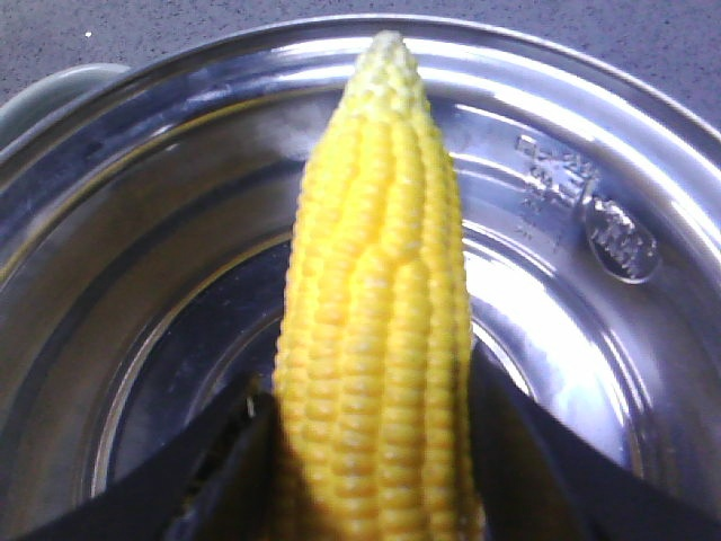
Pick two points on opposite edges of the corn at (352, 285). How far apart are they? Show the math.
True span ≈ 3.8 cm
Edge pixels: (287, 286), (465, 285)
Apparent span = √((465 - 287)² + (286 - 285)²) = 178 px
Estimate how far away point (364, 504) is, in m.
0.097
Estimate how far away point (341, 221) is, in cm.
11.5
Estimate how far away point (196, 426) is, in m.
0.090
